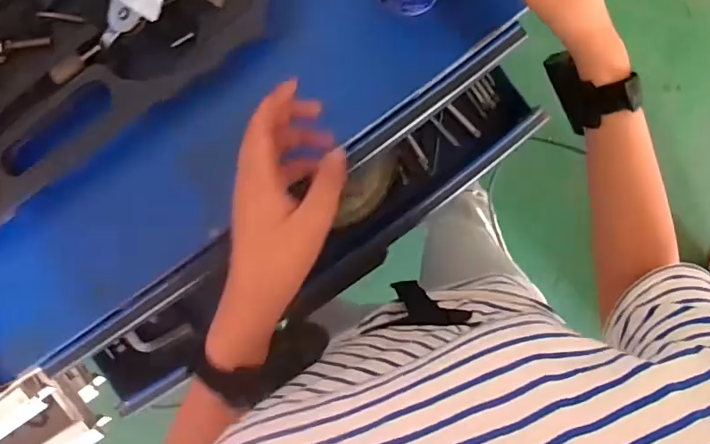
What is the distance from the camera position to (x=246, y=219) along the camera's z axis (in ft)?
1.107

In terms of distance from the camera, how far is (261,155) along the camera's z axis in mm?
331

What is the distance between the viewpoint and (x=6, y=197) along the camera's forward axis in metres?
0.405

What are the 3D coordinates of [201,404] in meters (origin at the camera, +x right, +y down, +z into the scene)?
(-0.105, 0.132, 0.365)

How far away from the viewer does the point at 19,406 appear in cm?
64.9

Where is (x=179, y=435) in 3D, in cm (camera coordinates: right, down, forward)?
(-12.1, 15.9, 36.6)

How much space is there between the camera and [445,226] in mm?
904

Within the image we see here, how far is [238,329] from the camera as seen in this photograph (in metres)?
0.345

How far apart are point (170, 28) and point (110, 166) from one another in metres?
0.138

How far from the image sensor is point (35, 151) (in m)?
0.406

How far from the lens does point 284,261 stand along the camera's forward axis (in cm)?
33.9

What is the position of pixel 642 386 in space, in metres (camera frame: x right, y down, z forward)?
(0.129, 0.073, 0.211)

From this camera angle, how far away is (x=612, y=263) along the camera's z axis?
0.399m

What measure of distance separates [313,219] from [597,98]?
305mm
